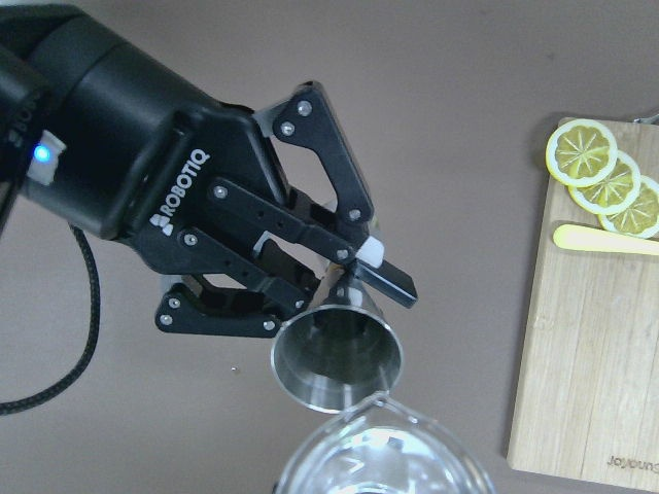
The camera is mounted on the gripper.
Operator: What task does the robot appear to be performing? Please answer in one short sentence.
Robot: The robot appears to be preparing a drink by pouring with a metal cup over a glass vessel.
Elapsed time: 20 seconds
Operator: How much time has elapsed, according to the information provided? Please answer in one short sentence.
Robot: The elapsed time is 20 seconds.
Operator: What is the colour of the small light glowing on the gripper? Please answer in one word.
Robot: Blue
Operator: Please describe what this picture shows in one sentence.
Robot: A black robotic gripper holds a metal cup near a clear glass vessel on a grey surface, with a wooden board bearing fruit slices and a pale yellow utensil to the right.
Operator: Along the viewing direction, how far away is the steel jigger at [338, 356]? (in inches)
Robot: The steel jigger at [338, 356] appears at a camera distance of 7.9 inches.
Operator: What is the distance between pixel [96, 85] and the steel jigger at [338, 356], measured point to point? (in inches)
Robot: The Euclidean distance from pixel [96, 85] to the steel jigger at [338, 356] measures 5.4 inches.
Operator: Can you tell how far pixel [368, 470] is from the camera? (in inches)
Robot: Measured from the camera, pixel [368, 470] is 7.0 inches away.
